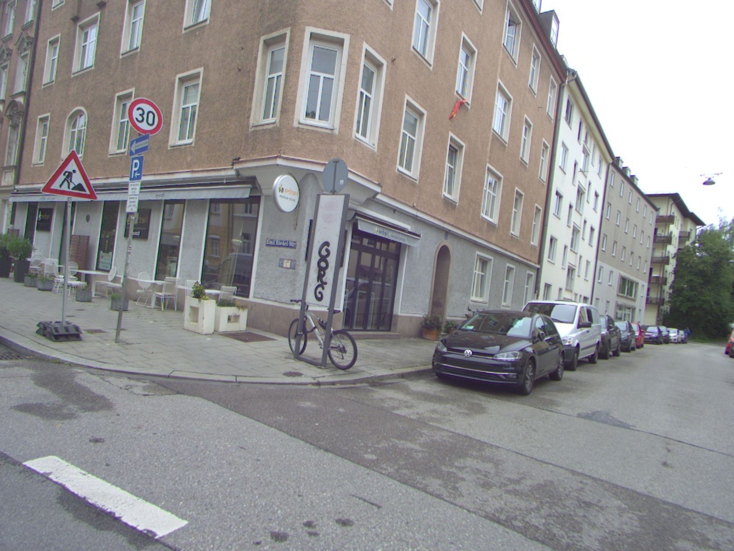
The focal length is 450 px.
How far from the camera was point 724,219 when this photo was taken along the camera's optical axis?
245 feet

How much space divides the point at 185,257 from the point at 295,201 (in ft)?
14.8

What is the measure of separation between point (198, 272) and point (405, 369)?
672 centimetres

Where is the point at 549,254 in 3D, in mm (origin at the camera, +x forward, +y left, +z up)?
(27280, -10757, 1177)

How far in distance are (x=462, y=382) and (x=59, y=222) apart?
57.9 feet

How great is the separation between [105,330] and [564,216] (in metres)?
27.8

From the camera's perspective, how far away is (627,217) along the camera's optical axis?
45748 millimetres

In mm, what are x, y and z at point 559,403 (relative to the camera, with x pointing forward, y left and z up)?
(7670, -3226, -2069)

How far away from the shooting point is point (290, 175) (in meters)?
10.1

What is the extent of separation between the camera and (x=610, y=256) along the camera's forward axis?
140 ft

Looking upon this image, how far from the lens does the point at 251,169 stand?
10.7m

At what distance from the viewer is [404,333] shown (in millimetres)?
14176

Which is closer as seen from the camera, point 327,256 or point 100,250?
point 327,256

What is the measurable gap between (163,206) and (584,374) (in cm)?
1271

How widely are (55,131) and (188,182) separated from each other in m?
10.4

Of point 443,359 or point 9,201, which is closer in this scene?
point 443,359

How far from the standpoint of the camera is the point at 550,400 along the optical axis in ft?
25.9

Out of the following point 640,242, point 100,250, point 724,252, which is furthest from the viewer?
point 724,252

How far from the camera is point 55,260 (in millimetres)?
18004

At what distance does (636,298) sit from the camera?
169ft

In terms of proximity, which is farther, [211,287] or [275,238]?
[211,287]

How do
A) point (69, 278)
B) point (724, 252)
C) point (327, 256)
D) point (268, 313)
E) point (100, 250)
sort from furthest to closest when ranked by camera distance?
point (724, 252), point (100, 250), point (69, 278), point (268, 313), point (327, 256)

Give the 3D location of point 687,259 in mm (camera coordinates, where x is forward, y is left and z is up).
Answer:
(61499, -42207, 1971)
